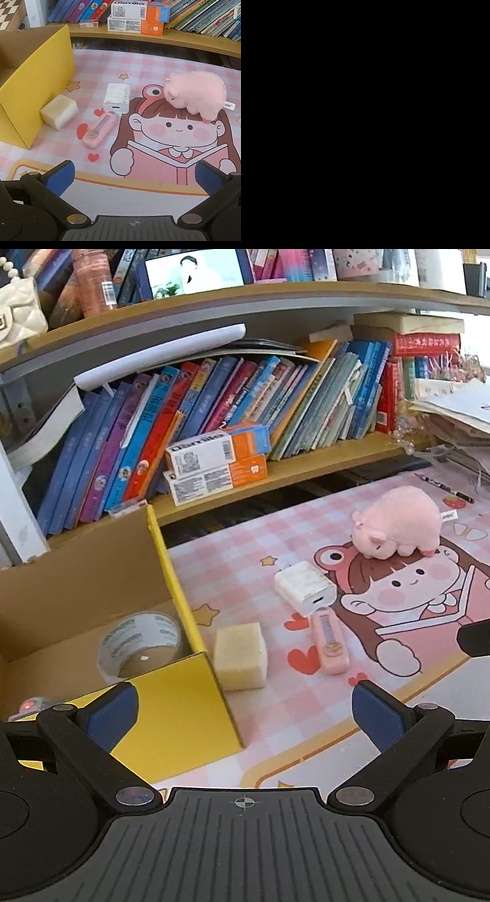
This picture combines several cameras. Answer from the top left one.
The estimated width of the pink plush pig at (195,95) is 74 millimeters.
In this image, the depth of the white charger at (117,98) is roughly 325 millimeters.
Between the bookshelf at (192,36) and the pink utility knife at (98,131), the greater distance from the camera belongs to the bookshelf.
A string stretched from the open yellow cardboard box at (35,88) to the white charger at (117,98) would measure 137 millimeters.
